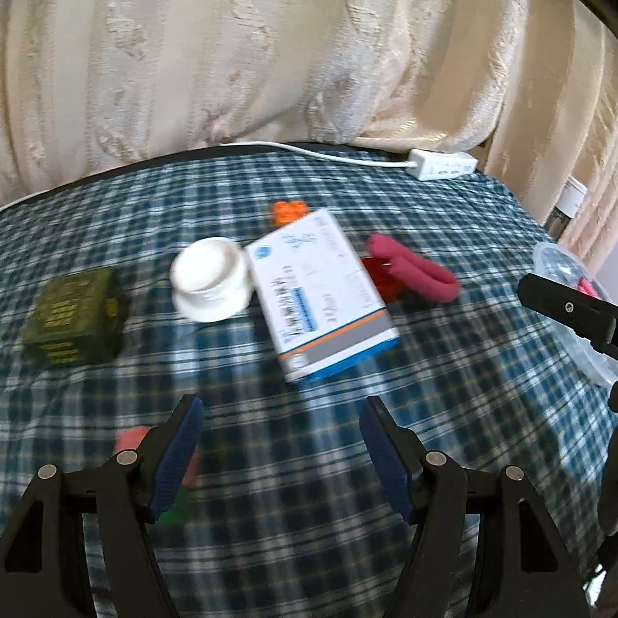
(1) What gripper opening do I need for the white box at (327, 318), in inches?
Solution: The white box at (327, 318) has a width of 2.5 inches.
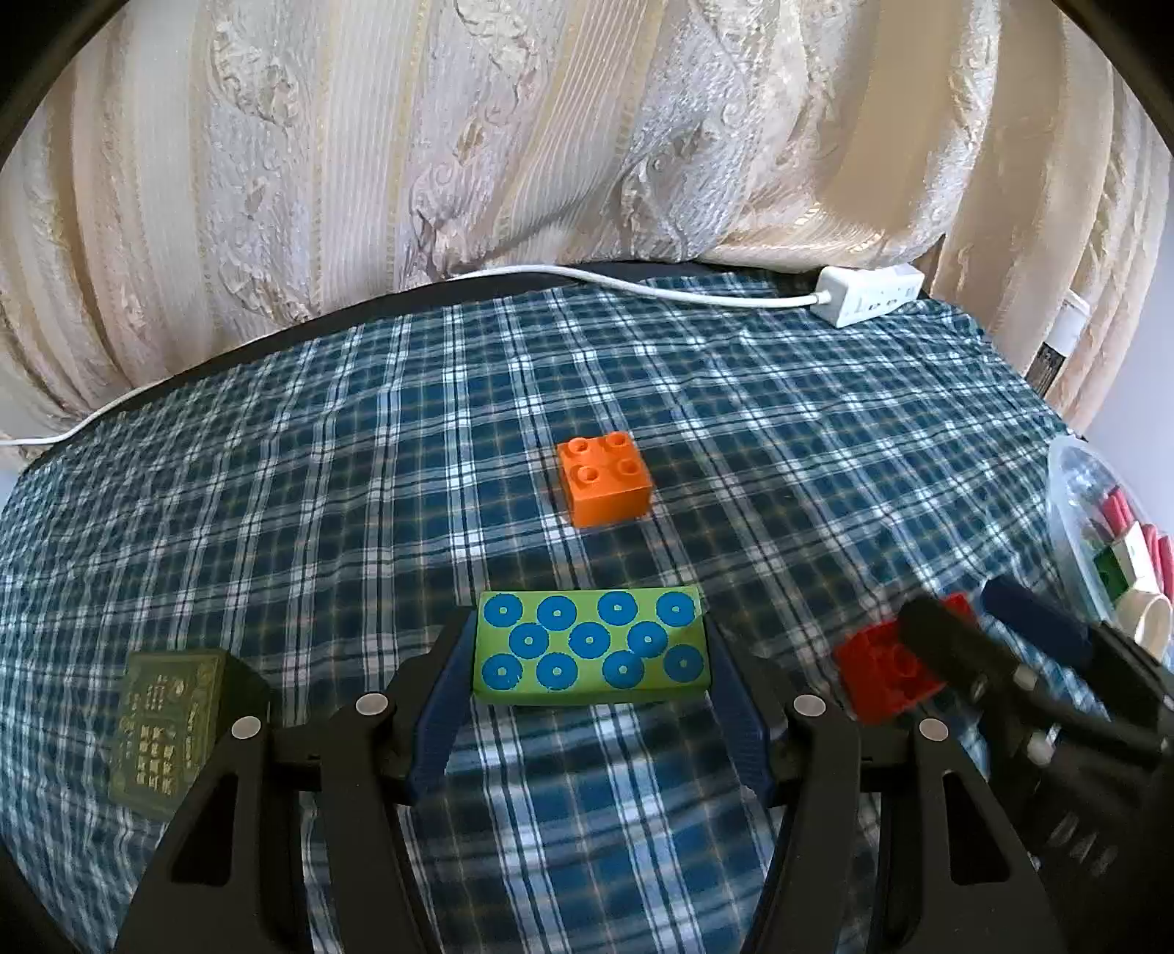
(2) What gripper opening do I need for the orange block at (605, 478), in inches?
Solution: The orange block at (605, 478) has a width of 1.3 inches.
